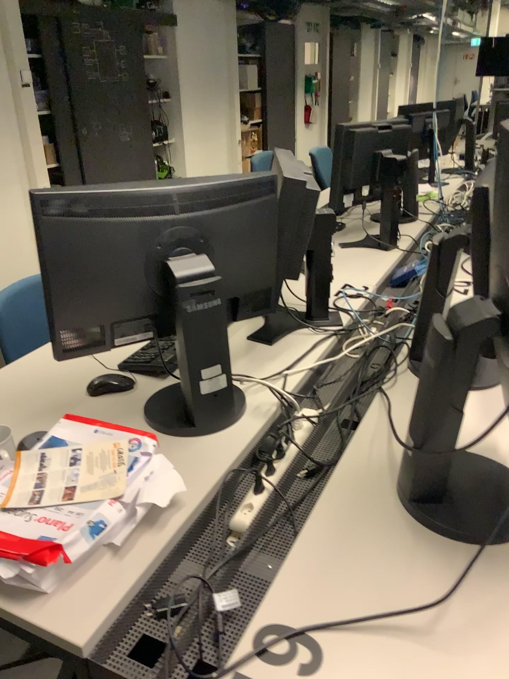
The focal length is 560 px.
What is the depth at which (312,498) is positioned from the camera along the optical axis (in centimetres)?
117

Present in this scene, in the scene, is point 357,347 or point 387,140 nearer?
point 357,347

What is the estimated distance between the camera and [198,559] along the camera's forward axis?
1009 millimetres

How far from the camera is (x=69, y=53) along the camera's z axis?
14.5ft

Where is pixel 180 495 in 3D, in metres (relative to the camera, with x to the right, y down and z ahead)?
(-0.14, 0.31, 1.06)

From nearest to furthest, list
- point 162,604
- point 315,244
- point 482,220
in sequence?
1. point 162,604
2. point 482,220
3. point 315,244

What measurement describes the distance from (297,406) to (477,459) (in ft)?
1.48

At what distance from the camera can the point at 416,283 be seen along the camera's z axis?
7.30ft

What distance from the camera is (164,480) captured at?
103 centimetres

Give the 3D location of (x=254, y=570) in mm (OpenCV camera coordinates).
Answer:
(2, 422, 998)

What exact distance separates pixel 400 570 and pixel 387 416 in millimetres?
446

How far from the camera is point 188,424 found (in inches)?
49.4

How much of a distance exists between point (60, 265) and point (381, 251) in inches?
66.6

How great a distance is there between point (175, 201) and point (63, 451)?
1.81 ft

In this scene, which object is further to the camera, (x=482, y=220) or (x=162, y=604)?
(x=482, y=220)

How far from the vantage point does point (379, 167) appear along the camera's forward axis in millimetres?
2391

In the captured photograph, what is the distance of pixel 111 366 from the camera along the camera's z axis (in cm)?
153

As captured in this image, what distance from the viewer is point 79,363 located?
1546 millimetres

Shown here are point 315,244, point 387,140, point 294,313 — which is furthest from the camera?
point 387,140

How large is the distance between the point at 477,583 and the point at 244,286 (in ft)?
2.58

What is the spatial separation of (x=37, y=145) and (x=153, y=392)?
10.9 ft

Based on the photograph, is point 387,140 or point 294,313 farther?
point 387,140

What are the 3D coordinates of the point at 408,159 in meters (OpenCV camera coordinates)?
(0.68, -0.76, 2.47)
